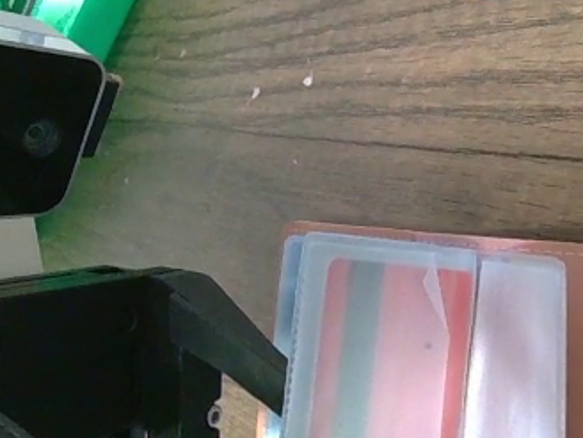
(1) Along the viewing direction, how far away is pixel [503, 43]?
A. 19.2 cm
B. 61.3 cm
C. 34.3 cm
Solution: A
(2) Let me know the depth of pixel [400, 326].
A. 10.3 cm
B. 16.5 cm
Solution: B
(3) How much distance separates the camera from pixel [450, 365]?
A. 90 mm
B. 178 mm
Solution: B
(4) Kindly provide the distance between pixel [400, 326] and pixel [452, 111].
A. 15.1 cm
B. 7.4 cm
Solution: B
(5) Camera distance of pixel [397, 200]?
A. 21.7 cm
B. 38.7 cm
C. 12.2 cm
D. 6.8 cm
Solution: A
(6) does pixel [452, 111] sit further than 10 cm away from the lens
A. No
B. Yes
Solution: B
